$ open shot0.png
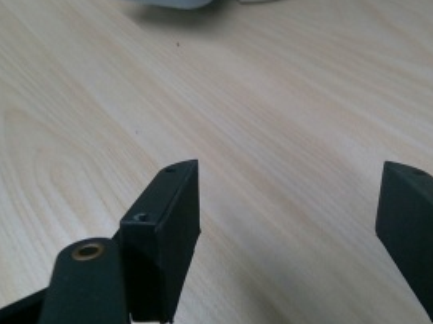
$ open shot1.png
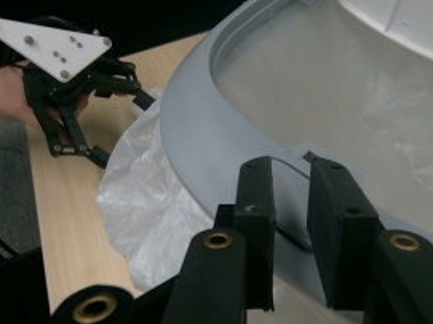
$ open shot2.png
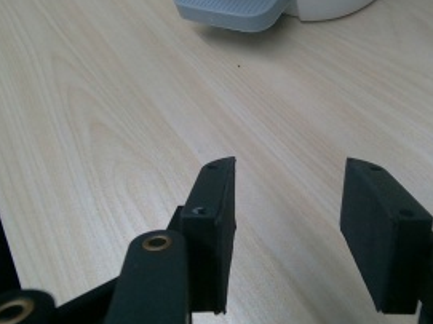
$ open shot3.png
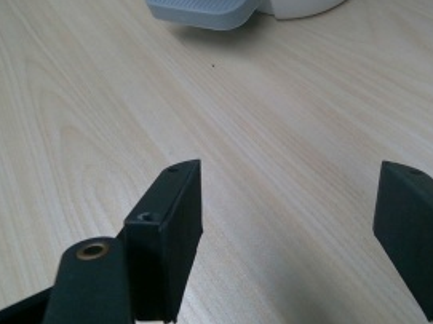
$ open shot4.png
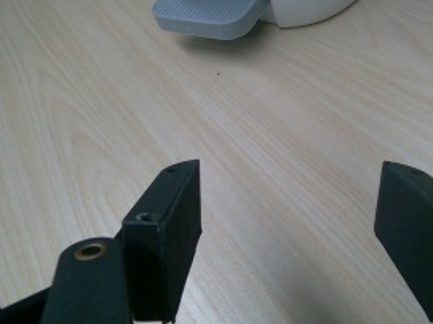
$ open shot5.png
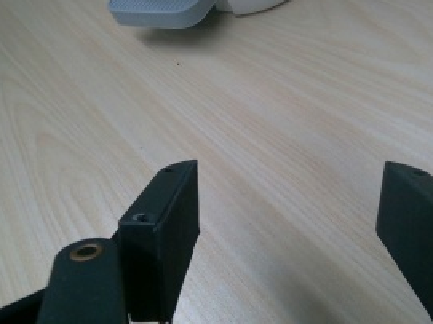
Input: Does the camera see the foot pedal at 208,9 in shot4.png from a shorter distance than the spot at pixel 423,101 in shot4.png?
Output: No.
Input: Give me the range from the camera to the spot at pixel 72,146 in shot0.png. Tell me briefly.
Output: Somewhere near 17.3 centimetres.
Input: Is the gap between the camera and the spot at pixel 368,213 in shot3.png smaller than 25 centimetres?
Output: Yes.
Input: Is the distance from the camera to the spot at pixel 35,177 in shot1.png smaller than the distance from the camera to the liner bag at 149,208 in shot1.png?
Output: No.
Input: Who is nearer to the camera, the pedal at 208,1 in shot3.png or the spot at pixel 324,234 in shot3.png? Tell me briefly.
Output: The spot at pixel 324,234 in shot3.png is closer to the camera.
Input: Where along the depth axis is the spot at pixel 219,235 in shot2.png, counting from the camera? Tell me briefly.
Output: Approximately 7.5 centimetres.
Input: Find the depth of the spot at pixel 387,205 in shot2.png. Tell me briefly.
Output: I'd estimate 7.2 centimetres.
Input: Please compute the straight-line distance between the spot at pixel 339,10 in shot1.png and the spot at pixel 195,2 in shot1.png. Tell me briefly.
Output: 44.9 centimetres or so.
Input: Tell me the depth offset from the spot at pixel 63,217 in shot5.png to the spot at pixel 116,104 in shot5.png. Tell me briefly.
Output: 3.2 centimetres, approximately.
